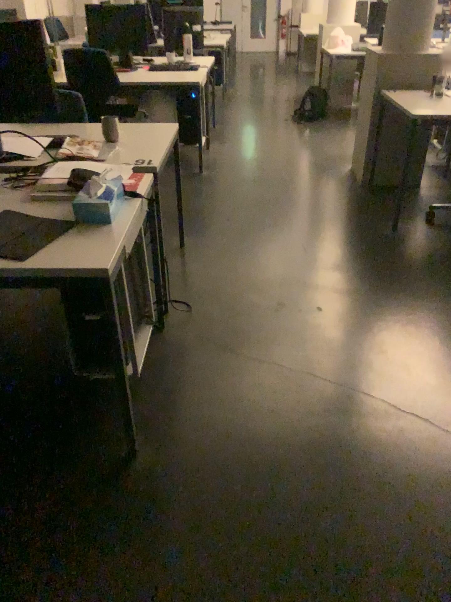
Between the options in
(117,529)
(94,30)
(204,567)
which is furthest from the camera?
(94,30)

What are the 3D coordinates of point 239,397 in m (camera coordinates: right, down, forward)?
(0.06, 0.40, 1.95)

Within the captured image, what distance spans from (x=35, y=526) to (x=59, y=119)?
2.05m

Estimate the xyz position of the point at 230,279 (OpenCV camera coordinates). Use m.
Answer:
(0.03, -0.08, 2.76)

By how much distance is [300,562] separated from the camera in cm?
138

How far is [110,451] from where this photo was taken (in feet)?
5.68

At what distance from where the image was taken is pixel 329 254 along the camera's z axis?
9.85 ft

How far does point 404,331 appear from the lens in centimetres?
231

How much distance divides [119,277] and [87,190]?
32 cm

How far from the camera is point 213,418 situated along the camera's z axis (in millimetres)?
1855

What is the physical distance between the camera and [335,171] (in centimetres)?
428

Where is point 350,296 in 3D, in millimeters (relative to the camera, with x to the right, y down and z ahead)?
(647, 9, 2588)

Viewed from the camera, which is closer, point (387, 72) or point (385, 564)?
point (385, 564)

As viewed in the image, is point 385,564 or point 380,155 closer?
point 385,564

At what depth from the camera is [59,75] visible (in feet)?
12.0

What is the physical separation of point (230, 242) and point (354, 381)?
4.63 feet

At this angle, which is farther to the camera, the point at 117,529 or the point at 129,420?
the point at 129,420

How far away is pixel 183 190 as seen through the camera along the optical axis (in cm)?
392

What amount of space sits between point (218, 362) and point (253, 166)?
8.75ft

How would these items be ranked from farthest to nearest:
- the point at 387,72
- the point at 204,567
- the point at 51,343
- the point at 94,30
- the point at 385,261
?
the point at 94,30, the point at 387,72, the point at 385,261, the point at 51,343, the point at 204,567

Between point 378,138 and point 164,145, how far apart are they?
2144 mm

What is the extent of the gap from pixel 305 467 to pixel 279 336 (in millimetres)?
743

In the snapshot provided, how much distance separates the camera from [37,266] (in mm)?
1343
